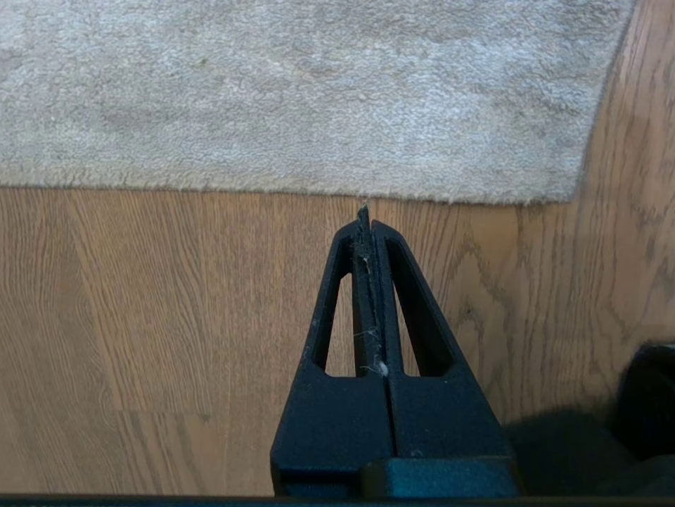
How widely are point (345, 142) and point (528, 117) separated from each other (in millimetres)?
155

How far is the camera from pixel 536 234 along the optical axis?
1.467 feet

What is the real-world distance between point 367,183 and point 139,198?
22.1 cm

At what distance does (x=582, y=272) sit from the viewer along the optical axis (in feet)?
1.514

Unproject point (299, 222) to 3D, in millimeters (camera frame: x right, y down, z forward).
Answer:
(-38, -29, 444)

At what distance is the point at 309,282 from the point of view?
0.471 meters

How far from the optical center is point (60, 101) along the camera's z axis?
1.287ft

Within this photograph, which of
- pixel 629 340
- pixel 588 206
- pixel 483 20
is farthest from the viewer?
pixel 629 340

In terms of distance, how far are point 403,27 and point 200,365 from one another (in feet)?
1.323

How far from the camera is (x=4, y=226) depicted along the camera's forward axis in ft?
1.489

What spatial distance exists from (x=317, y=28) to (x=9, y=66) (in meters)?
0.267

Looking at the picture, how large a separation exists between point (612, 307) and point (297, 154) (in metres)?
0.363

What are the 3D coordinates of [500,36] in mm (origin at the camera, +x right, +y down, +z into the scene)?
(130, -173, 363)

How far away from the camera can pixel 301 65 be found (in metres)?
0.379

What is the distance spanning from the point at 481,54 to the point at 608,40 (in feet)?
0.325

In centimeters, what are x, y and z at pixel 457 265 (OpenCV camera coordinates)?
(12.1, 1.3, 46.1)

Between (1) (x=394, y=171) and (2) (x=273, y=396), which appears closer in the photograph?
(1) (x=394, y=171)

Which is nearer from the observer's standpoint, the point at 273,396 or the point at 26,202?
the point at 26,202

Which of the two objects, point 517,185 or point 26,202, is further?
point 26,202

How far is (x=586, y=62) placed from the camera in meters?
0.367

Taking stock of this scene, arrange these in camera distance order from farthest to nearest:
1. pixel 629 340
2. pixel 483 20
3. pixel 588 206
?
pixel 629 340
pixel 588 206
pixel 483 20

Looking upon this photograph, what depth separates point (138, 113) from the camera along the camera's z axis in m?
0.395

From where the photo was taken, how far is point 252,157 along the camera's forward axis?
40.9 cm
